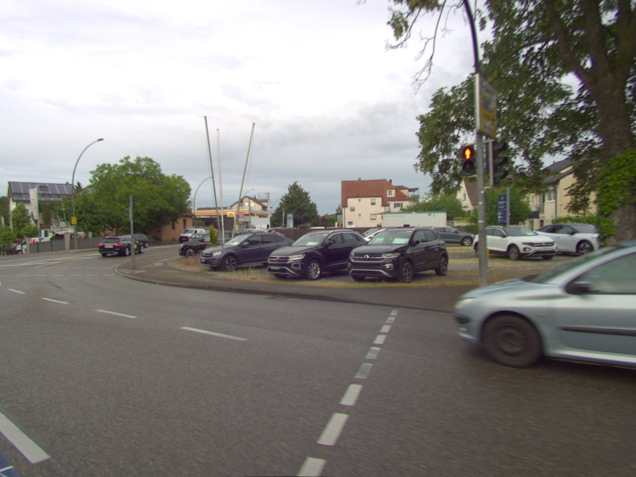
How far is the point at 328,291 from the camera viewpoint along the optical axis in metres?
10.1

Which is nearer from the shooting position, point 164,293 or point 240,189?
point 164,293

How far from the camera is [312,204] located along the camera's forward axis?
224 feet

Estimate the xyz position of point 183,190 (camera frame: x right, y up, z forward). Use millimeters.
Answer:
(-16950, 5925, 48799)

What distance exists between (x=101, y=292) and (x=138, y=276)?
4366 millimetres

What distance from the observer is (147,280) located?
14.2 m

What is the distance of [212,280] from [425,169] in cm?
777

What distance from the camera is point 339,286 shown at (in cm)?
1084

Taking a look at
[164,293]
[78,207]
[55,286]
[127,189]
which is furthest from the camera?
[127,189]

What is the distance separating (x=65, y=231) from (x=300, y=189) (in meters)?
39.8

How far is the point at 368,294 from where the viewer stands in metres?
9.47

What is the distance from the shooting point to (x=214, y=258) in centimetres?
1551

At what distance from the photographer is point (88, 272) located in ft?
60.9

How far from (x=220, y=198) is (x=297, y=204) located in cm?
4589

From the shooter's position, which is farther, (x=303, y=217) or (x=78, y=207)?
(x=303, y=217)

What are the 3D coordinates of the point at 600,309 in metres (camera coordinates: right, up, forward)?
(2.75, -0.68, 4.10)

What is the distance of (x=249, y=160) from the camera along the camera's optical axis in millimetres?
20280

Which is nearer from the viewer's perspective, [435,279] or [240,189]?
[435,279]

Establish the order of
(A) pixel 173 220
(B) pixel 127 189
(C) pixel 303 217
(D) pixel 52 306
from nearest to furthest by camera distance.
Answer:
(D) pixel 52 306 < (B) pixel 127 189 < (A) pixel 173 220 < (C) pixel 303 217

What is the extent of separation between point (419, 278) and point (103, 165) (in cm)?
4321

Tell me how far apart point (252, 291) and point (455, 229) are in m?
24.2

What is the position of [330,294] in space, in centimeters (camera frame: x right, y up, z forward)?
(30, -131, 965)

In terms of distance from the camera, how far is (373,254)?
36.7 ft
